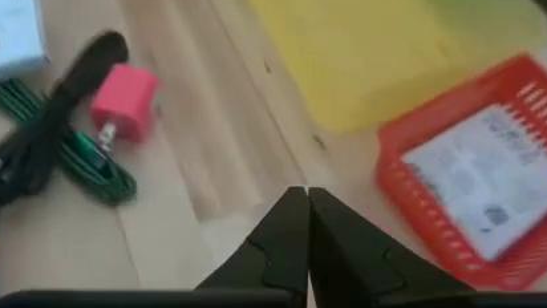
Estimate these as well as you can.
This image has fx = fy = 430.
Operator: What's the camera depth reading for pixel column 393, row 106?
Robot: 30.2 cm
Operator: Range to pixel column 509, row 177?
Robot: 30.7 cm
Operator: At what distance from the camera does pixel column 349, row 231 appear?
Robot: 8.0 cm
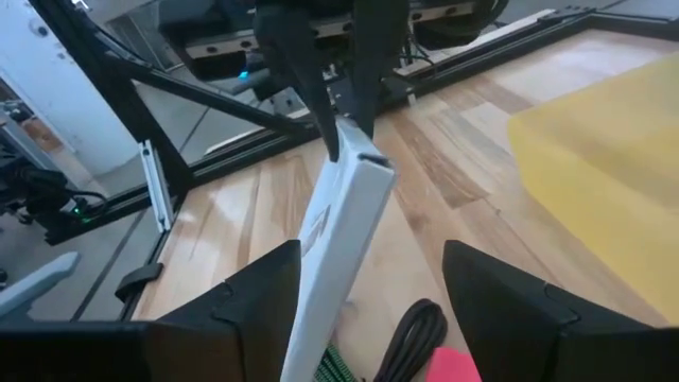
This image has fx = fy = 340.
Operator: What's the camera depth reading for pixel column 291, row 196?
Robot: 46.5 cm
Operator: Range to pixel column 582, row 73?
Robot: 45.1 cm
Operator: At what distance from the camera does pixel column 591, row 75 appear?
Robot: 43.9 cm
